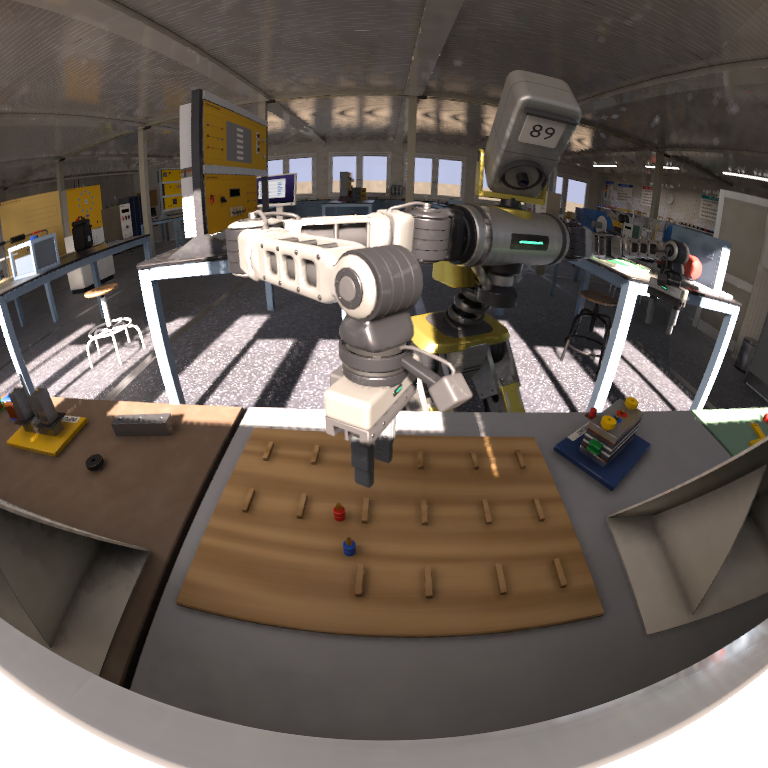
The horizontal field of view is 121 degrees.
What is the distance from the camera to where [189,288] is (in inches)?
170.55

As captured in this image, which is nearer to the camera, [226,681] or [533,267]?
[226,681]

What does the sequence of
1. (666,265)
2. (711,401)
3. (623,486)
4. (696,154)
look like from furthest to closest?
1. (696,154)
2. (711,401)
3. (666,265)
4. (623,486)

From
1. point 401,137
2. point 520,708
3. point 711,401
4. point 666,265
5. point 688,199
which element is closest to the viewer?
point 520,708

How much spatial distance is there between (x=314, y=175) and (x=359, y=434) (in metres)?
11.319

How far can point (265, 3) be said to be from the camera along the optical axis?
4.853 ft

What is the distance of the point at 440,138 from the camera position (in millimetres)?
8110

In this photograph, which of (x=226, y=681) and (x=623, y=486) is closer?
(x=226, y=681)

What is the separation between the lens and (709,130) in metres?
2.387

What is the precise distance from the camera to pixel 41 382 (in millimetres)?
2128

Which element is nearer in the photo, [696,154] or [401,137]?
[696,154]

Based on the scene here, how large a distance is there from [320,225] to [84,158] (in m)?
8.587

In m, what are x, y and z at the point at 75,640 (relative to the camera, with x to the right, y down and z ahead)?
(-0.353, 0.293, 0.232)

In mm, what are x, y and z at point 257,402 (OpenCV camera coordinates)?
(-734, 107, 2025)

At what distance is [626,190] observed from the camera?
26.230 feet

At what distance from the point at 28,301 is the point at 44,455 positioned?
8172 millimetres

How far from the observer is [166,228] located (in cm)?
999.4

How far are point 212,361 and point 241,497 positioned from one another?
2.291m

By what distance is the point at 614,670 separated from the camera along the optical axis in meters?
0.246

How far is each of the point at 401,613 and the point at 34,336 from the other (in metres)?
5.280

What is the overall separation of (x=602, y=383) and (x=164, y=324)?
2.221 meters

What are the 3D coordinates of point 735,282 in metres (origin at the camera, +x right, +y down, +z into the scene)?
(4.456, -1.287, 2.945)

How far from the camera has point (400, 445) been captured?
0.574m
